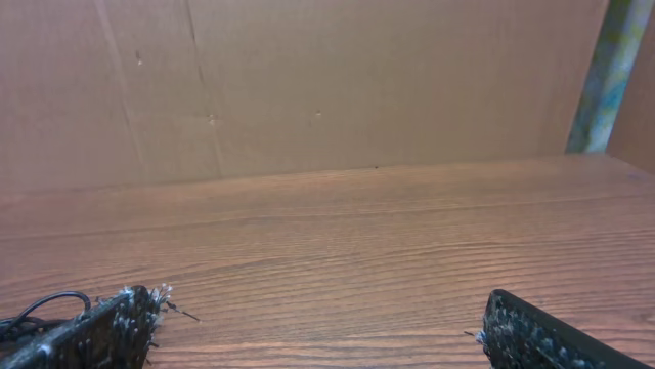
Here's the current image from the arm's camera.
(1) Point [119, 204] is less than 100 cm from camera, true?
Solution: Yes.
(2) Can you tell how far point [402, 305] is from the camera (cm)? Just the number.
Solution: 32.7
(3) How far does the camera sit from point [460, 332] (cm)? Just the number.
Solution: 29.5
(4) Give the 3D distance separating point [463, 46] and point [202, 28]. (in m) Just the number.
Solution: 0.432
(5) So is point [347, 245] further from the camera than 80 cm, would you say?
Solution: No.
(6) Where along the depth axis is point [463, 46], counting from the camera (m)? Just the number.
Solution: 0.554
